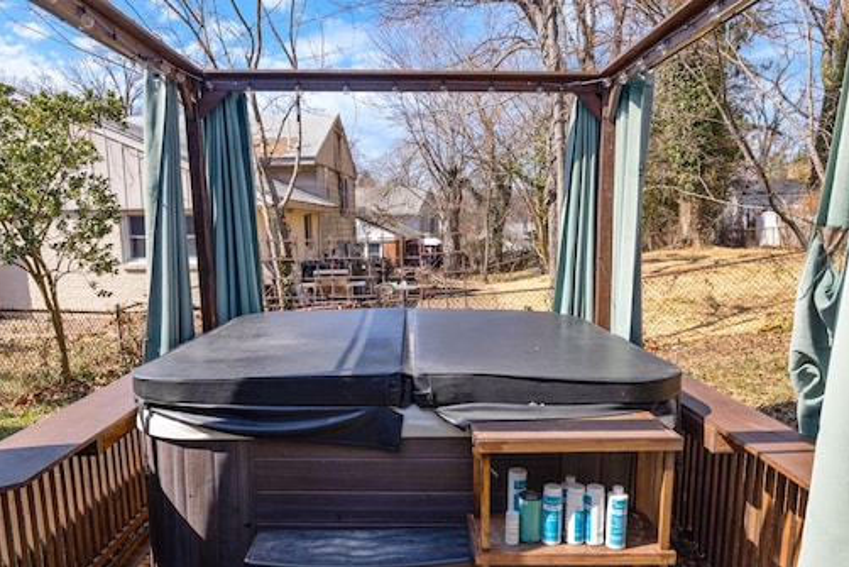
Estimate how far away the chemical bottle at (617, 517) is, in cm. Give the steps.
Edges: (617, 484), (614, 550)
Real size ≈ 21.2 cm
Size in the image = √((617 - 614)² + (550 - 484)²) = 66 px
Focal length ≈ 690 px
Distance = focal length · real size / size in the image = 690 · 21.2 / 66 = 221.6 cm
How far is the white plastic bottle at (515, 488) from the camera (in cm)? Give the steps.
Edges: (517, 466), (516, 510)
Real size ≈ 14.8 cm
Size in the image = √((517 - 516)² + (510 - 466)²) = 44 px
Distance = focal length · real size / size in the image = 690 · 14.8 / 44 = 232.1 cm
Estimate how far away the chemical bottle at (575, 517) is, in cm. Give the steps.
Edges: (575, 481), (574, 545)
Real size ≈ 20.9 cm
Size in the image = √((575 - 574)² + (545 - 481)²) = 64 px
Distance = focal length · real size / size in the image = 690 · 20.9 / 64 = 225.3 cm
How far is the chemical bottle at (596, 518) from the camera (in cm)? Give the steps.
Edges: (595, 483), (595, 546)
Real size ≈ 20.5 cm
Size in the image = 546 - 483 = 63 px
Distance = focal length · real size / size in the image = 690 · 20.5 / 63 = 224.5 cm
